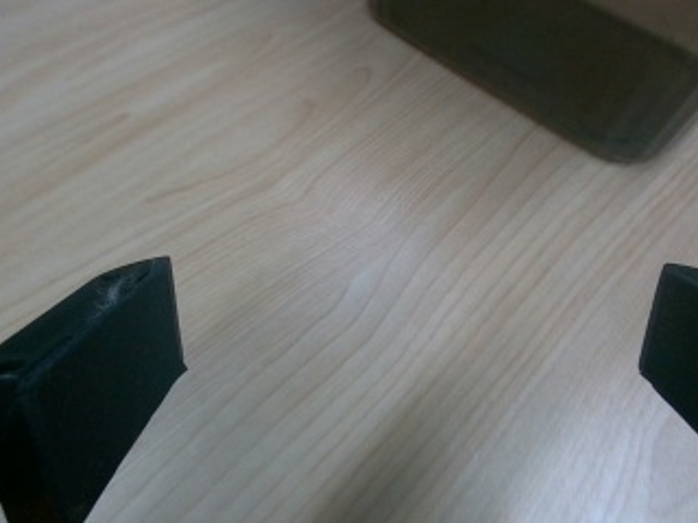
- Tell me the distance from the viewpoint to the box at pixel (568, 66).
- about 27.0 centimeters
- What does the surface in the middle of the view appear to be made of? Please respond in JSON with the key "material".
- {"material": "wood or wood-effect laminate"}
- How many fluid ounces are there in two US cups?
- 16 US fluid ounces
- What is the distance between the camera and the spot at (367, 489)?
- about 15.3 centimeters
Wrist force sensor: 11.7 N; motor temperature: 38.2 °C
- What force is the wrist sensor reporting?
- The wrist sensor is reporting a force of 11.7 N.
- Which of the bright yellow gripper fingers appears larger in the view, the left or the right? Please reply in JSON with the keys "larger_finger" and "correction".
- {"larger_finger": "left", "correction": "The gripper fingers are black or very dark, not bright yellow."}
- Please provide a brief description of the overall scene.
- The photo looks down on a pale surface with a visible wood grain. Dark gripper fingers enter from the left and right edges, and part of a brownish, box-like object with rounded corners is visible at the upper right. The space between the fingers is empty.
